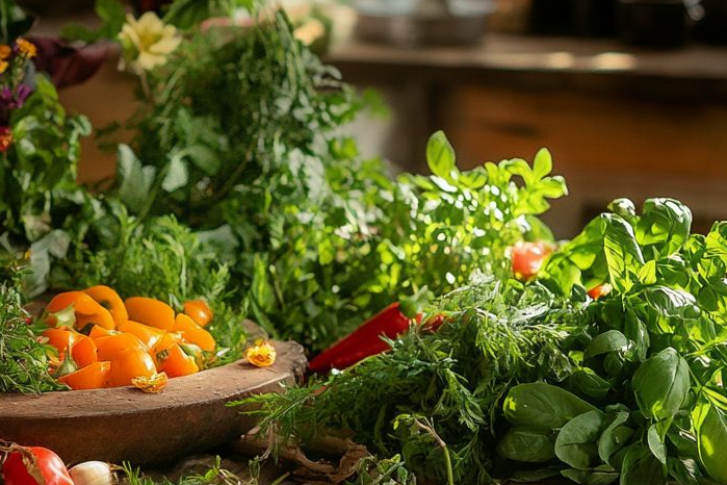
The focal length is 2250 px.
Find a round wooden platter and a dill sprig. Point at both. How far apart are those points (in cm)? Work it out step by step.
Round wooden platter: pixel (68, 419), depth ≈ 166.5 cm
Dill sprig: pixel (438, 382), depth ≈ 169.4 cm
Difference in the image plane ≈ 27.7 cm
Depth difference = 169.4 - 166.5 = 2.9 cm
Straight-line distance = √(difference in the image plane² + depth difference²) = √(27.7² + 2.9²) = 27.9 cm
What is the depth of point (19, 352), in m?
1.72
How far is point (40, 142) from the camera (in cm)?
206.3
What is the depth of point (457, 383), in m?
1.67
